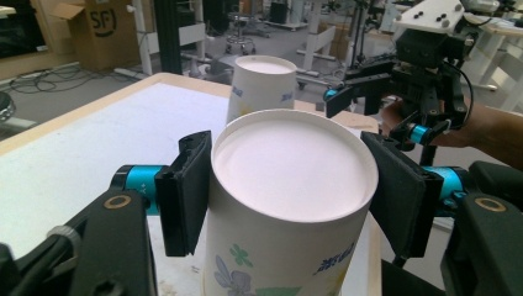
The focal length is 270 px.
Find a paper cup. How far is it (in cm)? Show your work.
Position in the image: (295, 178)
Endpoints: (209, 200), (367, 210)
Span in the image = √((367 − 209)² + (210 − 200)²) = 158 px
Physical span ≈ 4.7 cm
Distance from the camera = focal length × physical span / span in the image = 270 × 4.7 / 158 = 8.0 cm
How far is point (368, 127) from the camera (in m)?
0.553
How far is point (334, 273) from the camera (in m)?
0.083
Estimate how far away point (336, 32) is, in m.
3.186
